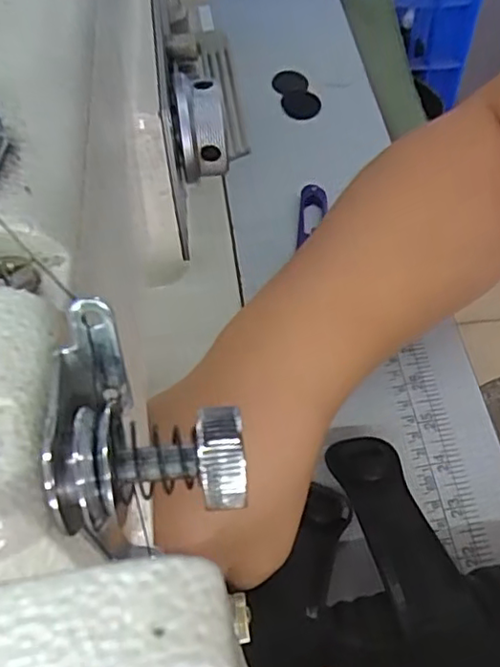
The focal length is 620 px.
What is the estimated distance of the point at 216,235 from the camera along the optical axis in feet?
1.360

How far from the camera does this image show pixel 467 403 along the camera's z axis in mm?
337

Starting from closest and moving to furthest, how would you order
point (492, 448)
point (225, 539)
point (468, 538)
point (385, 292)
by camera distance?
point (225, 539)
point (385, 292)
point (468, 538)
point (492, 448)

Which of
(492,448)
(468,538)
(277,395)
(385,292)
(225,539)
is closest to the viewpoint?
(225,539)

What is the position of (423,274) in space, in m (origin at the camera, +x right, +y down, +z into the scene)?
(0.075, -0.024, 0.265)

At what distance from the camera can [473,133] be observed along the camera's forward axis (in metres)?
0.295

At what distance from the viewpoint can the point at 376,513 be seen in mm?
268

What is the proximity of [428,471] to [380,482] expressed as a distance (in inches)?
1.82

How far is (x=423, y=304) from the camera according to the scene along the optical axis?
10.73 inches

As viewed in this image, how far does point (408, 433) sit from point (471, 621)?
11.8 centimetres

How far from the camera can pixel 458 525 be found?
29.3 cm

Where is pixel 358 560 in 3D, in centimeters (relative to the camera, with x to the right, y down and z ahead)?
(5.3, 11.1, 28.7)

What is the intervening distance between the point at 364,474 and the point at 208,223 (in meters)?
0.204

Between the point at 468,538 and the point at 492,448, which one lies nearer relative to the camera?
the point at 468,538

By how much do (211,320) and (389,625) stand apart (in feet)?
0.696

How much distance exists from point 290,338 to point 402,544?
106 millimetres

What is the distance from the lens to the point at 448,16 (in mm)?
674

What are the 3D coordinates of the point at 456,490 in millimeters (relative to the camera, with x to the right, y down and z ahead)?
(107, 81, 305)

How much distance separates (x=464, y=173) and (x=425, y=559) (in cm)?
17.0

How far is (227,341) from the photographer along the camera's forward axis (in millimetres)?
239

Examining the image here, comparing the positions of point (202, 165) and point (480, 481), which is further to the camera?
point (480, 481)

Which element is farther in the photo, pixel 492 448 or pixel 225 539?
pixel 492 448

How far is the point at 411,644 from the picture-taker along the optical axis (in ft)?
0.710
